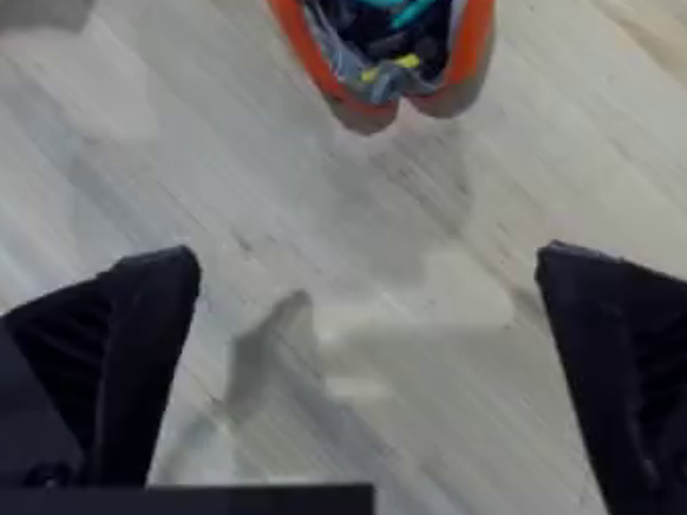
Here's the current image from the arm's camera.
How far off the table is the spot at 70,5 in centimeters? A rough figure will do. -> around 0 cm
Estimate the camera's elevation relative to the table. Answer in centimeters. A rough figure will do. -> around 37 cm
